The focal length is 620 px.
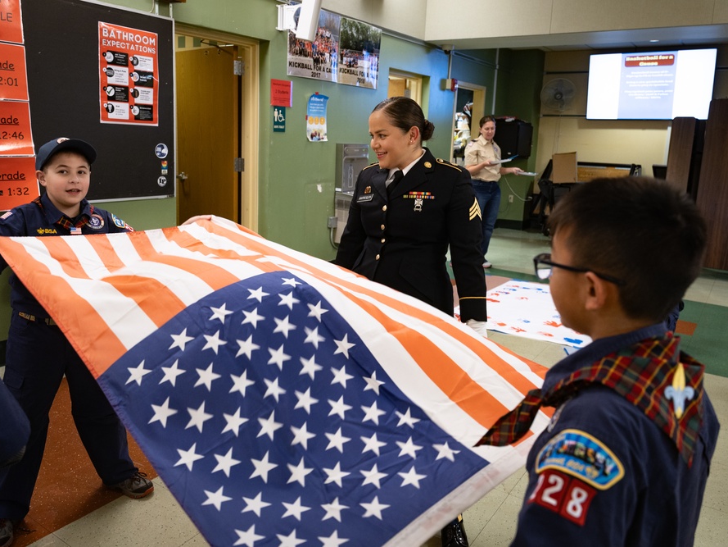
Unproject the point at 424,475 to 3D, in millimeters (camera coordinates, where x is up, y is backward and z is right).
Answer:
(-448, -1386, 135)

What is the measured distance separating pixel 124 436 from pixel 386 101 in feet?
5.28

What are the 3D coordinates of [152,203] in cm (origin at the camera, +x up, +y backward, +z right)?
(49, -434, -147)

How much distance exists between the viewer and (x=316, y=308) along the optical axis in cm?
175

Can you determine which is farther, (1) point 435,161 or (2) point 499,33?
(2) point 499,33

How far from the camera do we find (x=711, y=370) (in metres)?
4.14

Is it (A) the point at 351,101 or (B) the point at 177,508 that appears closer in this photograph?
(B) the point at 177,508

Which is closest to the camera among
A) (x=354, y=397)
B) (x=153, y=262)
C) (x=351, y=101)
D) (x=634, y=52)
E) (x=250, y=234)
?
(x=354, y=397)

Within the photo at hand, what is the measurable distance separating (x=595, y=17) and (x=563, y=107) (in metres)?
3.48

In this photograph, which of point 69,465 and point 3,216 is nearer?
point 3,216

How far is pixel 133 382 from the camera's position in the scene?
157cm

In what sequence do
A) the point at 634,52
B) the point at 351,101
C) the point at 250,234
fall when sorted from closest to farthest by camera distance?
1. the point at 250,234
2. the point at 351,101
3. the point at 634,52

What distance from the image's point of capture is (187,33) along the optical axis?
4599 mm

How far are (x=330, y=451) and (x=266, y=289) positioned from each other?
0.52 m

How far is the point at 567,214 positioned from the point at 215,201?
5012mm

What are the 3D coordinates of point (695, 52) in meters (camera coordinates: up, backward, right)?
(2.95, -8.35, 4.44)

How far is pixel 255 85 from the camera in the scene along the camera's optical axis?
5295 millimetres

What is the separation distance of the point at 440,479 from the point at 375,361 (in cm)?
41

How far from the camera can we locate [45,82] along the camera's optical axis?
360cm

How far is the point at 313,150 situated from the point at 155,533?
170 inches

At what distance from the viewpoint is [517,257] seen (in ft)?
25.6

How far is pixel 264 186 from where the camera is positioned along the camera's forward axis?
5498mm

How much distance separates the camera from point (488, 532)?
2.30 meters
